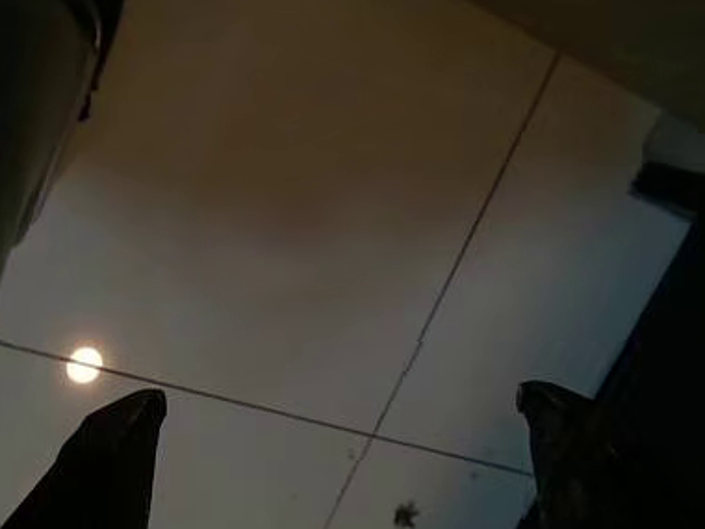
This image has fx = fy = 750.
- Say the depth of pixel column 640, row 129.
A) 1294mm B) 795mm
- B
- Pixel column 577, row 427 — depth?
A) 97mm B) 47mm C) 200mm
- A
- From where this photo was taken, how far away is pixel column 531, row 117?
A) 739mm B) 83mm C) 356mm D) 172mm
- A
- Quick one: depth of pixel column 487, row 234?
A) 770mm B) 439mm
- A
